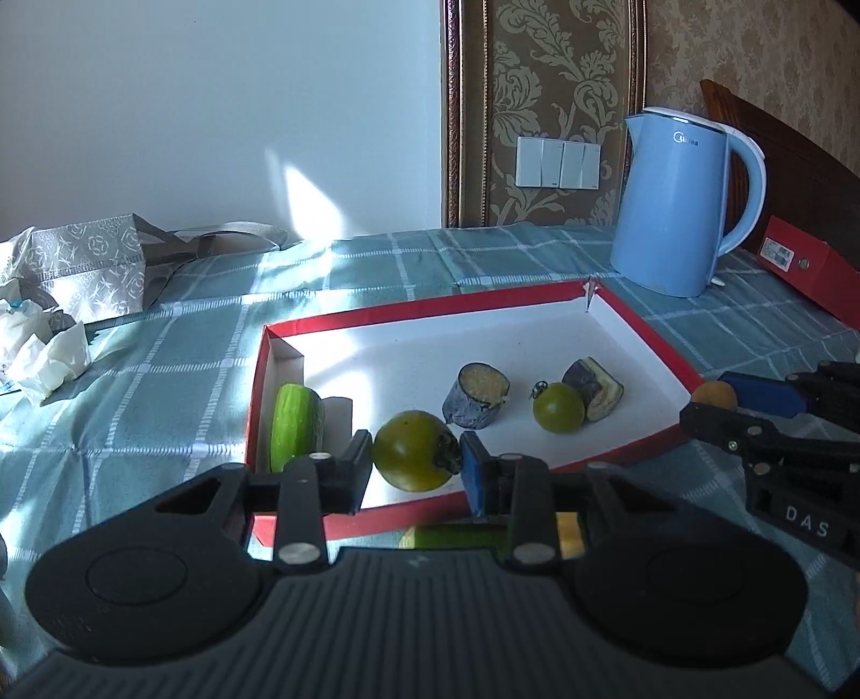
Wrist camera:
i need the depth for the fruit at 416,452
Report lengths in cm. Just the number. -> 13.5
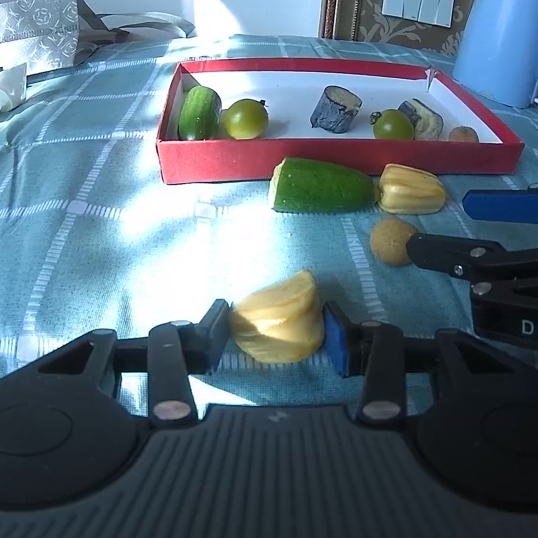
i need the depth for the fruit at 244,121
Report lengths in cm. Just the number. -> 26.5
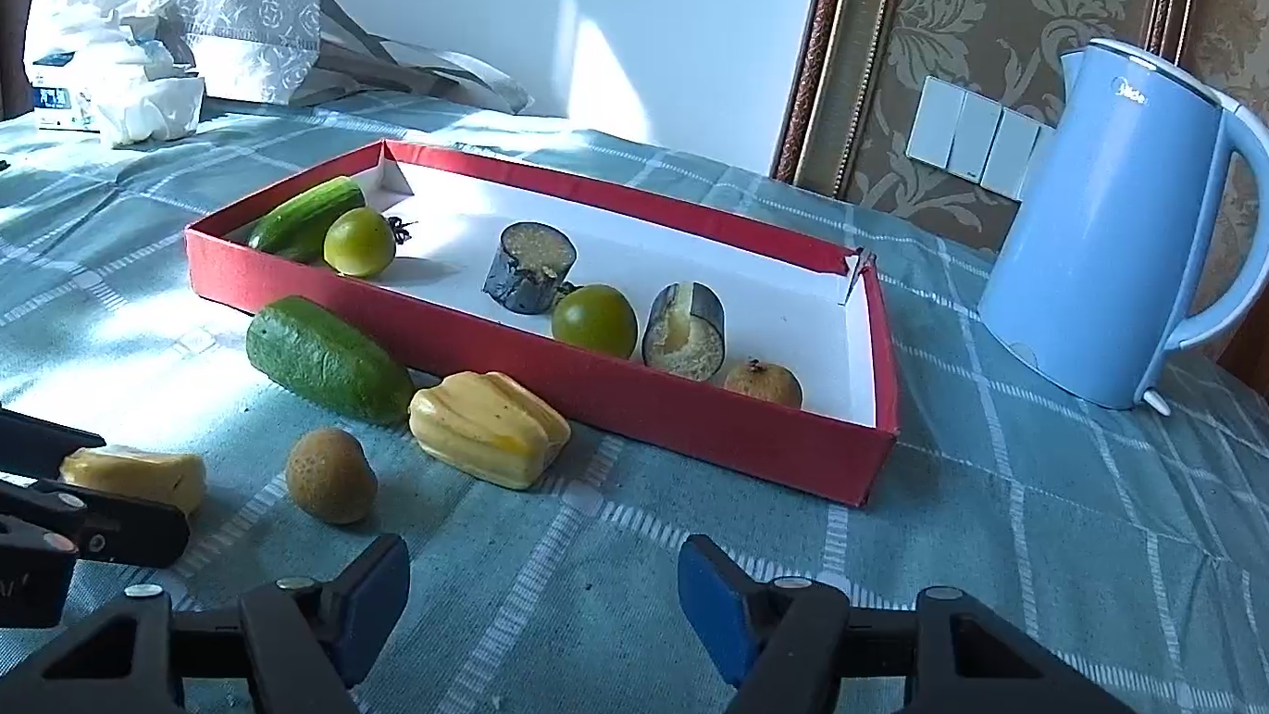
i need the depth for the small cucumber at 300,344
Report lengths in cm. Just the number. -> 23.7
